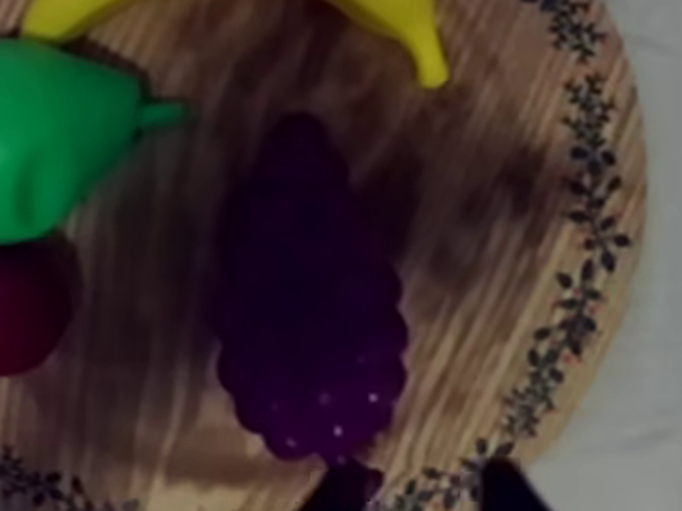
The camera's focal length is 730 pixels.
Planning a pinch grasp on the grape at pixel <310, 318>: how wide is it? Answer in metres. 0.059 metres
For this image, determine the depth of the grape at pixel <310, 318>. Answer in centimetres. 21.9 centimetres
